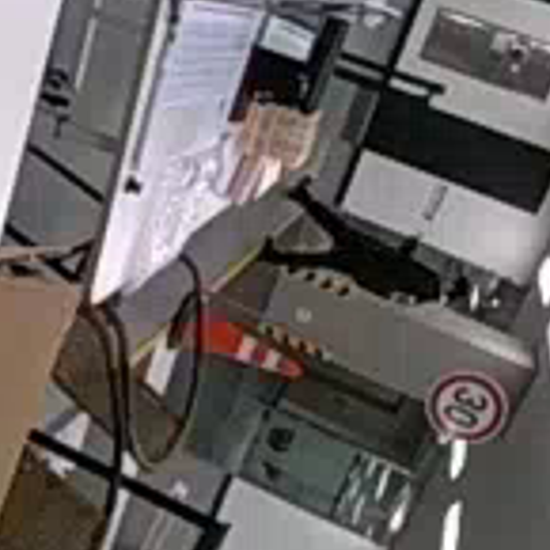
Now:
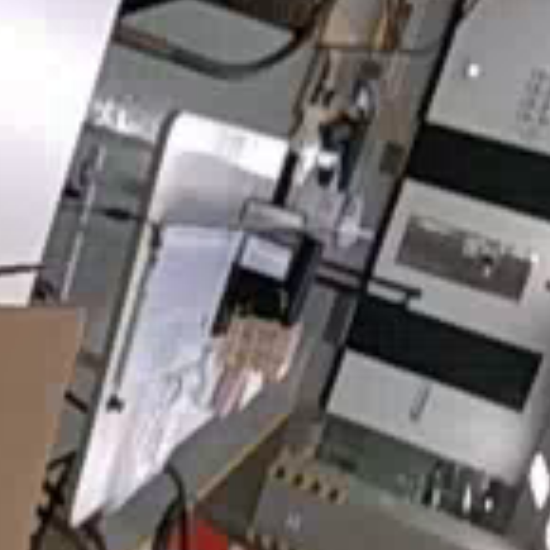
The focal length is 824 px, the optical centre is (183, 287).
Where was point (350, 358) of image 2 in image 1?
[367, 157]
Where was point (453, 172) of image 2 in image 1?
out of view
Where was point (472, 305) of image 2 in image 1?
[496, 103]
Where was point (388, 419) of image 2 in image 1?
[402, 218]
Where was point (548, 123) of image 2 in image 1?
out of view
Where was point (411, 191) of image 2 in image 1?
out of view
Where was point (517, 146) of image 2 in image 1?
out of view
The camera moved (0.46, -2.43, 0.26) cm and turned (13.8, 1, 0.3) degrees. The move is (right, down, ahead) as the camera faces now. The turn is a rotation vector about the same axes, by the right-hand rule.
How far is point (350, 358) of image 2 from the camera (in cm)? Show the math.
In image 1: (367, 157)
Lens distortion: small
With the camera's turn undone = (367, 157) rotated by (-13.8, -1, -0.3) degrees = (350, 356)
Parallax in y = 356 - 358 = -2 px, too small to triangulate
Depth by eye ~ 879.6 cm
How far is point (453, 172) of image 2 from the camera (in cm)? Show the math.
In image 1: out of view, so can't triangulate
Depth by eye ~ 845.2 cm
